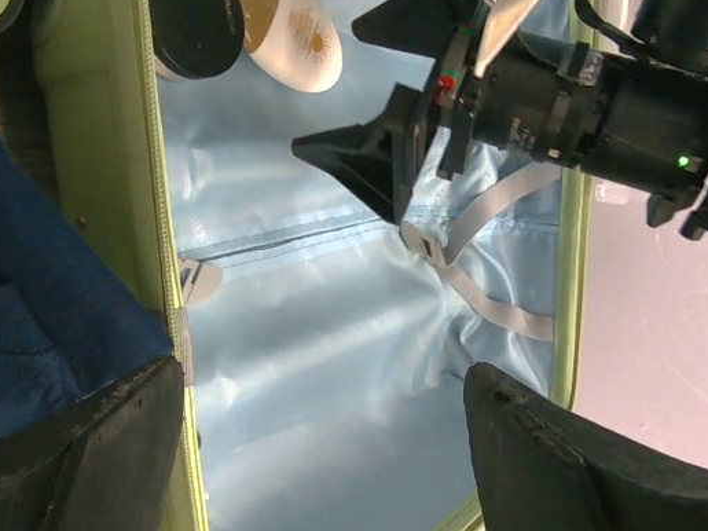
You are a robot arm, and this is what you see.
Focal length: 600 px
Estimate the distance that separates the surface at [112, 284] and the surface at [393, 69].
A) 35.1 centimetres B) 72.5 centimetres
A) 35.1 centimetres
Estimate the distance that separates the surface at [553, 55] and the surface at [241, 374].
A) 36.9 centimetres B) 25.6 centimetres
B) 25.6 centimetres
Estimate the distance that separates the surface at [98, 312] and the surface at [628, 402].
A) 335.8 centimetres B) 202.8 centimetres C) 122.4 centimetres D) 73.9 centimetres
D) 73.9 centimetres
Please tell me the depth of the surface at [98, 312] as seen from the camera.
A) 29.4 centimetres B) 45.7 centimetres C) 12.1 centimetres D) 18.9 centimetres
D) 18.9 centimetres
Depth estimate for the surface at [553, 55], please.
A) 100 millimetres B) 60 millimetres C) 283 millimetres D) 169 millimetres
C) 283 millimetres
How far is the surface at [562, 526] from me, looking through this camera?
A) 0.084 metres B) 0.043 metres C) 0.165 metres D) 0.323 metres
A) 0.084 metres
